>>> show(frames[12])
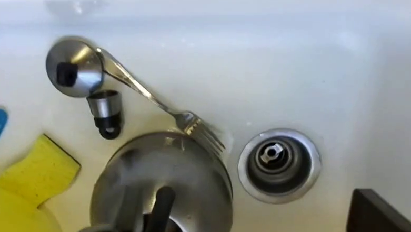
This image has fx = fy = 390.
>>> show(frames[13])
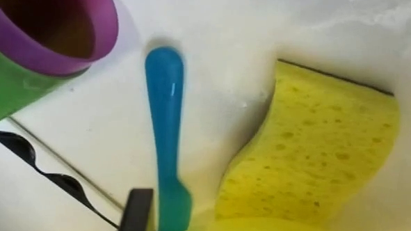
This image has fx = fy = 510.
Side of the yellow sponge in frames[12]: left.
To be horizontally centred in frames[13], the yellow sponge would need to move left.
